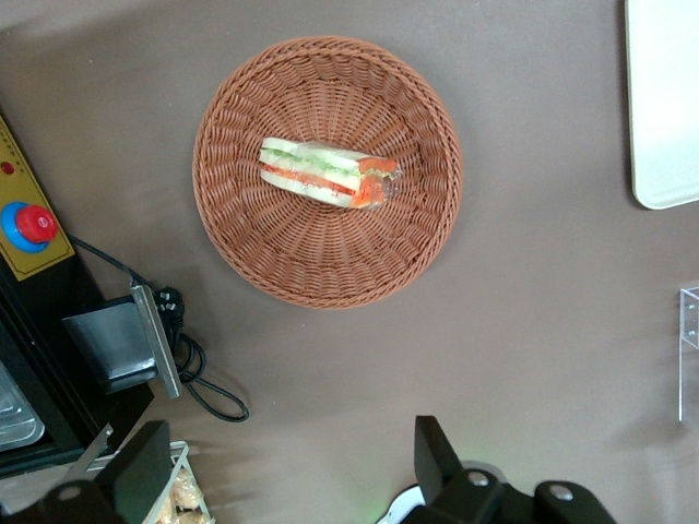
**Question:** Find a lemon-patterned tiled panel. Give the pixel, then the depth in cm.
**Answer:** No lemon-patterned tiled panel in view, so I can't say.

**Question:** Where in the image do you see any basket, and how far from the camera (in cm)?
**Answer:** (328, 263), 53.6 cm

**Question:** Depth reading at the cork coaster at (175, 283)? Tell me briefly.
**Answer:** There isn't a cork coaster in this view.

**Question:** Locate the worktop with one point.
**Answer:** (524, 329)

